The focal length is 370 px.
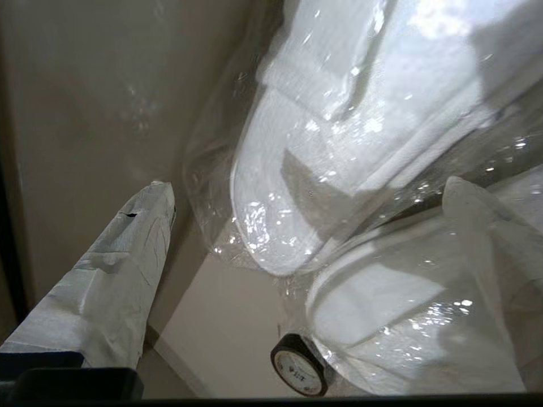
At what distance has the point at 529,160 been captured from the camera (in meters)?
0.165

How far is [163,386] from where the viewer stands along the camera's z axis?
0.593 m

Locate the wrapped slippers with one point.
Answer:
[345, 141]

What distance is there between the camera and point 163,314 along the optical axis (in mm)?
530

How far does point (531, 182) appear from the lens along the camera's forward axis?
0.543ft

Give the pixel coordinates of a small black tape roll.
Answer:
(300, 364)
